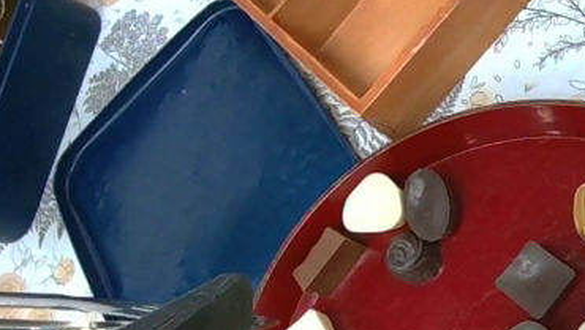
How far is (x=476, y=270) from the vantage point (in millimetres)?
325

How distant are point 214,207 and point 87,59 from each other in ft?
0.587

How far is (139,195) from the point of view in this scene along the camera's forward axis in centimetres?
47.8

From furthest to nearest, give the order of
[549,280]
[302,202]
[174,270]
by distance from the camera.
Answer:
[174,270]
[302,202]
[549,280]

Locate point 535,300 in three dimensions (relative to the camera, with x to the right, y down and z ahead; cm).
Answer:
(10.7, 6.0, 28.7)

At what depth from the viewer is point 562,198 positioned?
31.0cm

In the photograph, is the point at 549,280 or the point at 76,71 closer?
the point at 549,280

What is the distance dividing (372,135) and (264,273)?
97 millimetres

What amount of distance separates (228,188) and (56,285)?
0.150 m

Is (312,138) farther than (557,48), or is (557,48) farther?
(312,138)

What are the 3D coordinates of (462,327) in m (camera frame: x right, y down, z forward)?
(0.082, 0.079, 0.321)

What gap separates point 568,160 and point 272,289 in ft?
0.550

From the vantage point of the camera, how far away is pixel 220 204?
43.6 centimetres

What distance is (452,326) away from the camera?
32.4 cm

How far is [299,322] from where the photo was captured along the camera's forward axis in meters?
0.357

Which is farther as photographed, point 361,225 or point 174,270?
point 174,270

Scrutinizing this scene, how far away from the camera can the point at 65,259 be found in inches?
19.76

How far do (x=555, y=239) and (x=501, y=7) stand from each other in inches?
4.93

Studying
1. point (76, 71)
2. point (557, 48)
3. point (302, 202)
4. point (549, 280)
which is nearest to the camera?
point (549, 280)

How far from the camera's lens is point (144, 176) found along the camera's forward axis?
480 mm

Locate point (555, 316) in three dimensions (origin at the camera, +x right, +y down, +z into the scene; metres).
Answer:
(0.119, 0.069, 0.292)

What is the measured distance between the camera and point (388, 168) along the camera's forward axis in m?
0.354

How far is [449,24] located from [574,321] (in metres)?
0.155
